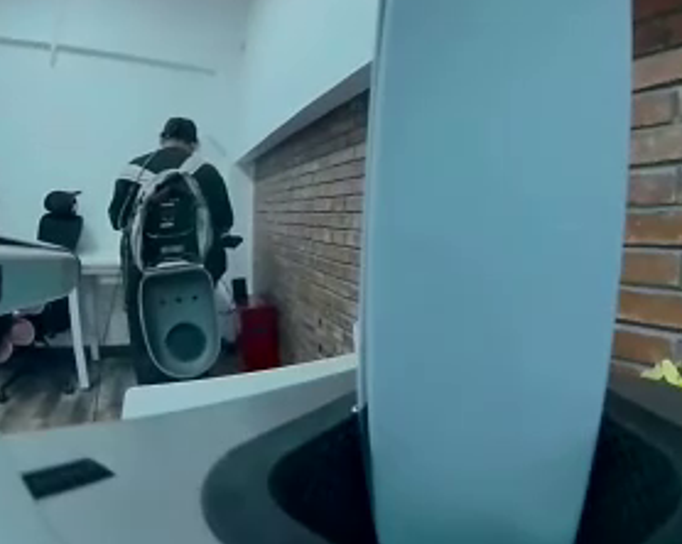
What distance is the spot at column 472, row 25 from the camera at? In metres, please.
About 0.049 m from the camera.

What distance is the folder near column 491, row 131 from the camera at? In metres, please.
About 0.053 m from the camera.

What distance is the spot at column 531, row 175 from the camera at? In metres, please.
About 0.052 m from the camera.

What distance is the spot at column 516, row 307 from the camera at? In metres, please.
About 0.059 m from the camera.

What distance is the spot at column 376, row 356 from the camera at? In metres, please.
About 0.069 m from the camera.

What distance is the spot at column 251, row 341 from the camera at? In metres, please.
About 2.367 m from the camera.

